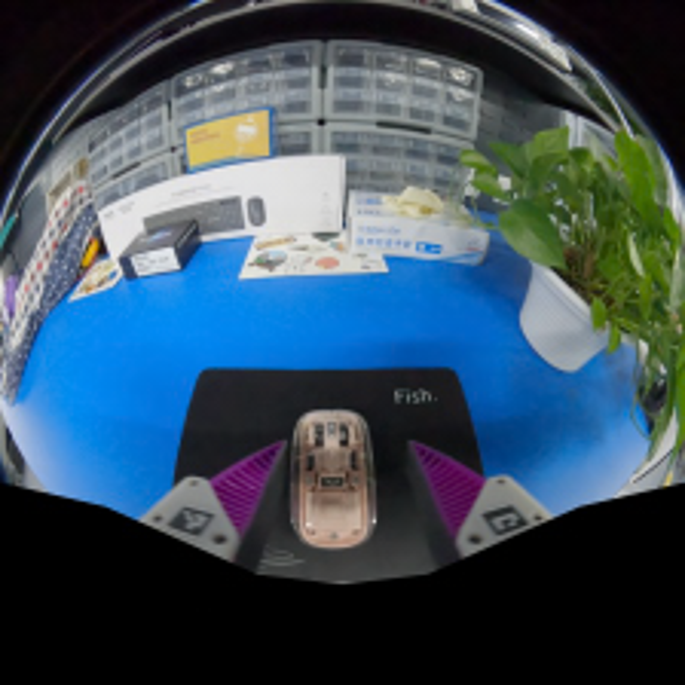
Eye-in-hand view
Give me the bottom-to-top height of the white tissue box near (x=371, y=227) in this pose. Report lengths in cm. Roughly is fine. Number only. 7
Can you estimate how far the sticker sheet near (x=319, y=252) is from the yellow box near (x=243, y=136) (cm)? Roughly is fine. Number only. 24
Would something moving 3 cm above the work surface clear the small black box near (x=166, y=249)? No.
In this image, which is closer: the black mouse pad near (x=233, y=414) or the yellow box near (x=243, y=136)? black mouse pad
